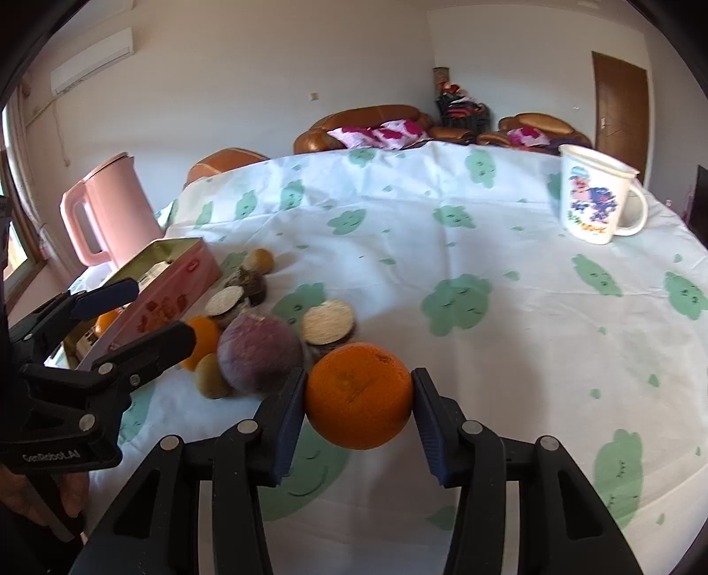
From the image, the width of the dimpled orange @ (x=358, y=394) is estimated at four centimetres.
Of the counter @ (x=508, y=354) and the dimpled orange @ (x=358, y=394), the one in front from the camera's view is the dimpled orange.
